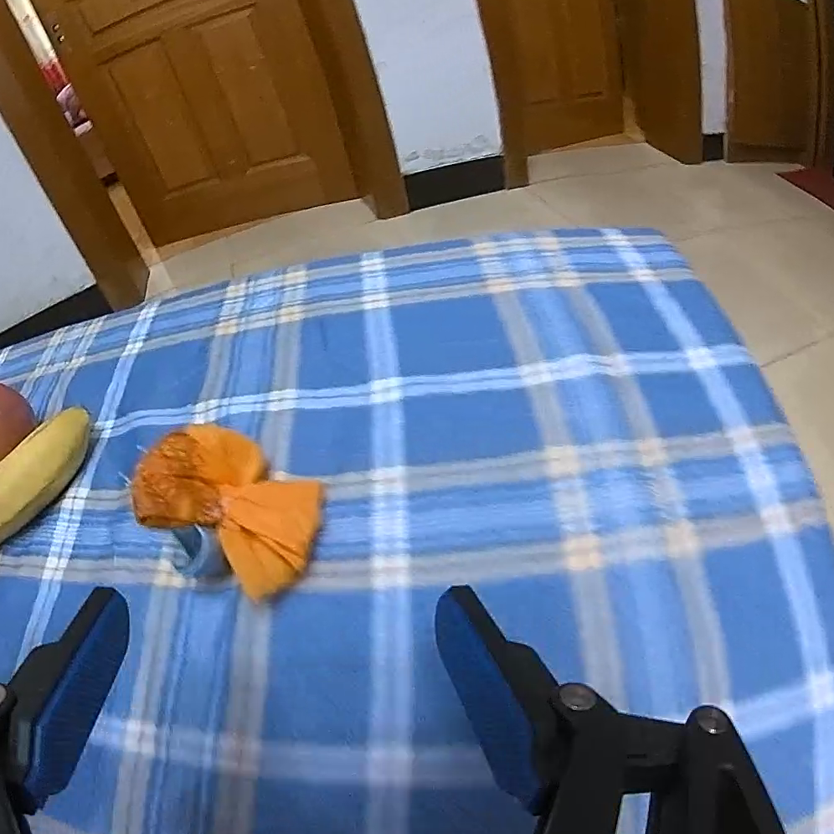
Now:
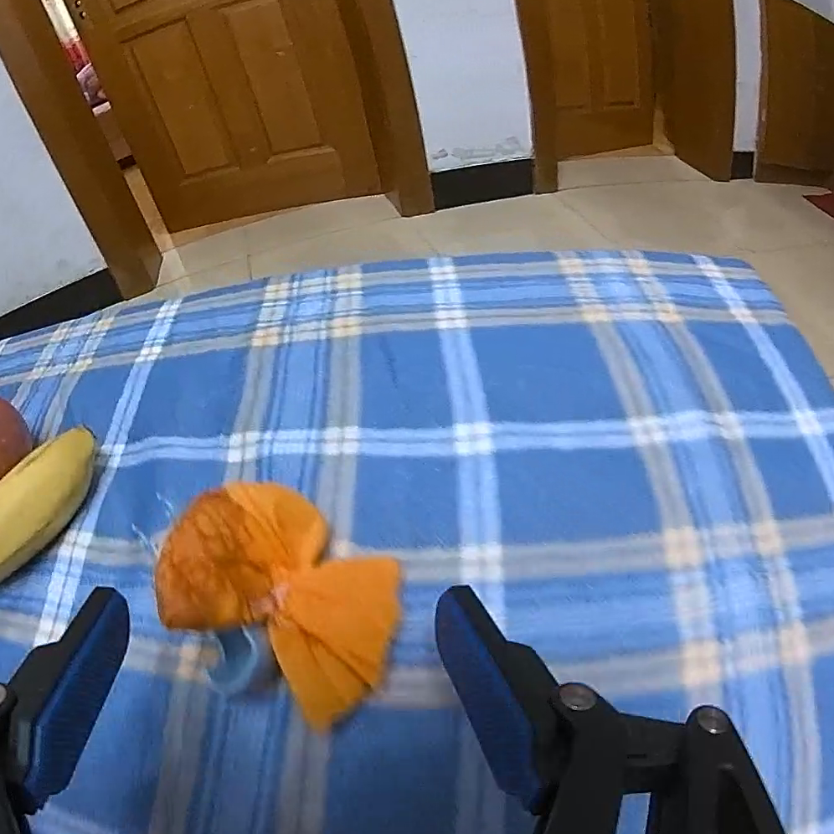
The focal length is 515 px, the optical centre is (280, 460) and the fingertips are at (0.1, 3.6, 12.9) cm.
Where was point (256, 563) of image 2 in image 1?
[206, 480]
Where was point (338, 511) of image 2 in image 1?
[277, 451]
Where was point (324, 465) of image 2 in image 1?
[267, 419]
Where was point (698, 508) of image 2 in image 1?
[581, 430]
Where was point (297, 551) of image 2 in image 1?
[240, 472]
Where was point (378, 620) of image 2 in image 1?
[303, 523]
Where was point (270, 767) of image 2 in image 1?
[225, 645]
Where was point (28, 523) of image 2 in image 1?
[37, 481]
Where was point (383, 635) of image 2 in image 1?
[308, 535]
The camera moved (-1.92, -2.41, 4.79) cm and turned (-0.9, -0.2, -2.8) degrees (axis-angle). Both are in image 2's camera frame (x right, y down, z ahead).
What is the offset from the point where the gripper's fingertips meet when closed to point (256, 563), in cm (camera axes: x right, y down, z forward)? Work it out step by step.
Match in image 1: (206, 480)
Lens distortion: small
Corrected for the turn = (206, 480) rotated by (0.9, 0.2, 2.8) degrees = (207, 468)
Disparity in y = 468 − 563 = -95 px
Pixels from centre = 468 − 460 = 8 px
Depth = (focal length × move down − pixels from centre × move ahead) / disparity = (515 × (-2.41) − 8 × 4.79) / (-95) = (-1241.15 − 38.32) / (-95) = -1279.47 / (-95) = 13.5 cm
Right of the camera = (x − centre x) × depth / focal length = (256 − 280) × 13.5 / 515 = -0.6 cm
Down from the camera = (y − centre y) × depth / focal length = (563 − 460) × 13.5 / 515 = 2.7 cm
From the fingertips = (right, down, depth) − fingertips = (-0.6, 2.7, 13.5) − (0.1, 3.6, 12.9) = (-0.7, -0.9, 0.6) cm
Between the fingers? maybe
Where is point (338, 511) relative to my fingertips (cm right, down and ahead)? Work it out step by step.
Match in image 1: (277, 451)
Lens distortion: small
Corrected for the turn = (277, 451) rotated by (0.9, 0.2, 2.8) degrees = (279, 443)
Disparity in y = 443 − 511 = -68 px
Pixels from centre = 443 − 460 = -17 px
Depth = (focal length × move down − pixels from centre × move ahead) / disparity = (515 × (-2.41) − (-17) × 4.79) / (-68) = (-1241.15 − (-81.43)) / (-68) = -1159.72 / (-68) = 17.1 cm
Right of the camera = (x − centre x) × depth / focal length = (338 − 280) × 17.1 / 515 = 1.9 cm
Down from the camera = (y − centre y) × depth / focal length = (511 − 460) × 17.1 / 515 = 1.7 cm
From the fingertips = (right, down, depth) − fingertips = (1.9, 1.7, 17.1) − (0.1, 3.6, 12.9) = (1.8, -1.9, 4.2) cm
Between the fingers? no
